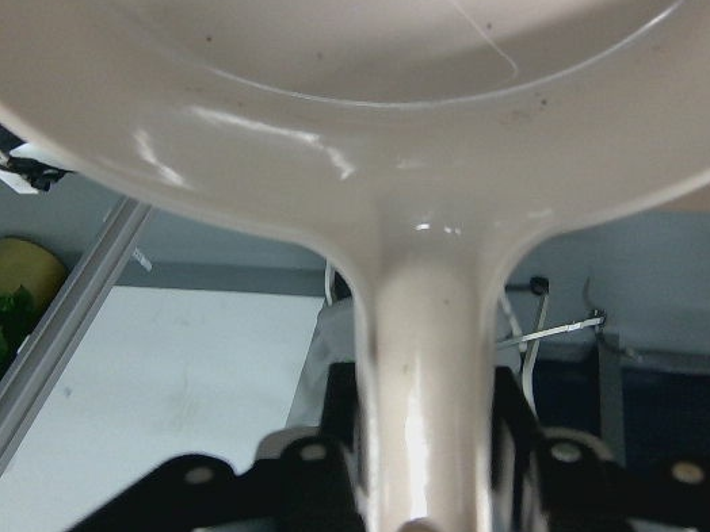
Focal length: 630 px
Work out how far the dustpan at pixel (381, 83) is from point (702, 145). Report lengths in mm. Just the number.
86

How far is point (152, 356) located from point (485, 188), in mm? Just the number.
1873

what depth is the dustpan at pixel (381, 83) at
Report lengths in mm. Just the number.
181

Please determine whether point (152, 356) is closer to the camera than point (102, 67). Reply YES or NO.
NO

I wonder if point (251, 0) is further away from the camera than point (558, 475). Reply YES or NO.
YES

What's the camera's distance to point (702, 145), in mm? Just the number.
144

